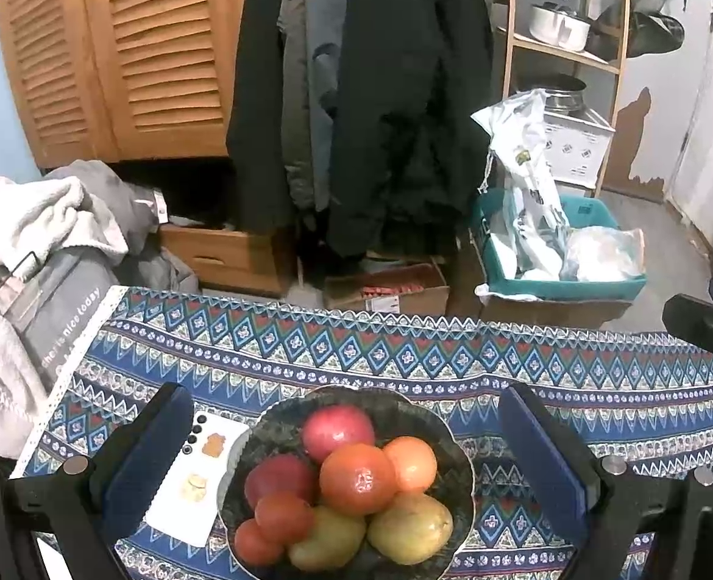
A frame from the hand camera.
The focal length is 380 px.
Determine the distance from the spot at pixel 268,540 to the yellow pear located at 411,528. 11.6 centimeters
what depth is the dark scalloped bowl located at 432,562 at 26.2 centimeters
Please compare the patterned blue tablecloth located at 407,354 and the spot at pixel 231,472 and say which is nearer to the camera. The spot at pixel 231,472
